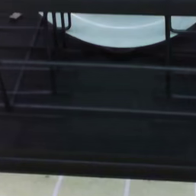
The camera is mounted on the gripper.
What depth does the camera see the shelf @ (115,133) at?
A) 0.172 m
B) 0.350 m

B)

What depth does the camera see pixel (125,107) at?
A) 0.372 m
B) 0.802 m

A)

Please report how much more distance separates the camera from pixel (159,52) than from pixel (194,160).
A) 0.035 m
B) 0.021 m
C) 0.058 m
D) 0.097 m

D)

How much is the distance from pixel (159,52) to the shelf @ (115,133)?
A) 0.058 m
B) 0.016 m
C) 0.110 m
D) 0.031 m

C)

what depth is pixel (44,40) at
A) 0.221 m
B) 1.789 m
C) 0.891 m
D) 0.444 m

D)

How far is pixel (44,40) away from pixel (125,107)?
A) 0.069 m
B) 0.119 m

B)

How far from the camera would you say pixel (61,57) is?
A) 0.424 m
B) 0.656 m

A)

